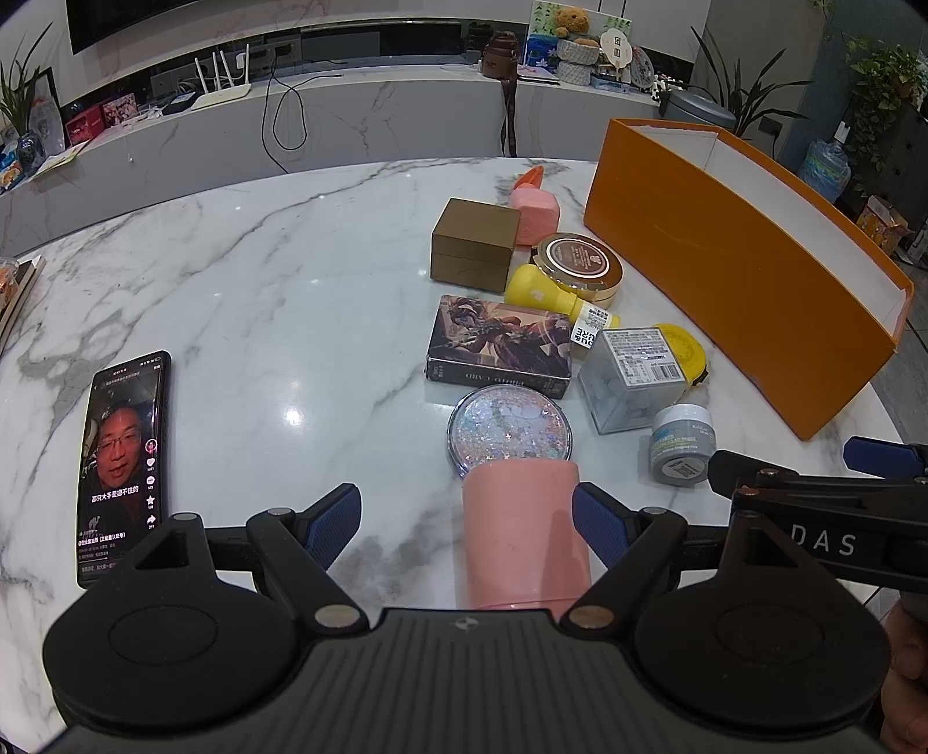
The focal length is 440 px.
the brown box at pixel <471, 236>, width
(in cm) 5.8
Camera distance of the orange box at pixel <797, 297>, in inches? 9.2
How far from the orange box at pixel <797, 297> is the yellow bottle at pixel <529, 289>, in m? 0.196
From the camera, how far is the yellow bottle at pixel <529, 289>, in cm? 28.6
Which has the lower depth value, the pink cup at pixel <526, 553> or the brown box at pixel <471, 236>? pink cup
